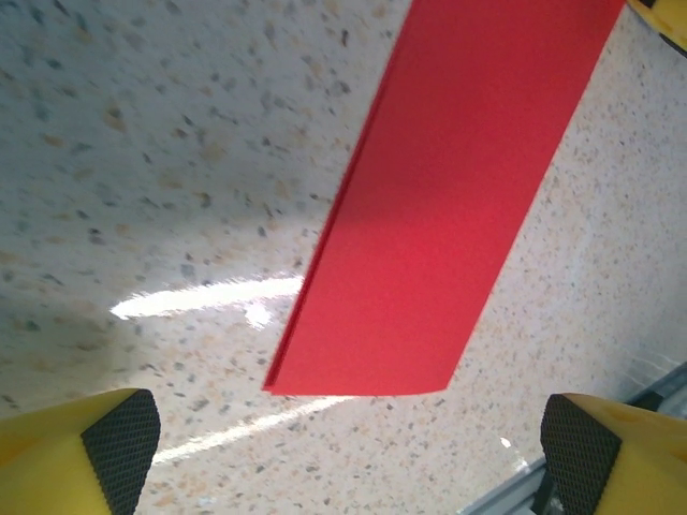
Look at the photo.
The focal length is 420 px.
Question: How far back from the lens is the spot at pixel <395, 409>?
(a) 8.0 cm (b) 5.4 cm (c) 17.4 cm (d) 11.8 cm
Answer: c

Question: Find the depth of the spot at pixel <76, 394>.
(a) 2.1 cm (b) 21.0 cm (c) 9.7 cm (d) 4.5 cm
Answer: c

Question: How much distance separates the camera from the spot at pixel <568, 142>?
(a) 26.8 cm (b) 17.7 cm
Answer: b

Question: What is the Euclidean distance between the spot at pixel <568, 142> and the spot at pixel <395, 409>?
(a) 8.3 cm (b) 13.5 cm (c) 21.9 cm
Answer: b

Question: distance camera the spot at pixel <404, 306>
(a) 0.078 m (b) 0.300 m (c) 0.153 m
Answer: c

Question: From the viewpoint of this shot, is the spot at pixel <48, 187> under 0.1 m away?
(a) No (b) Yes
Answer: b

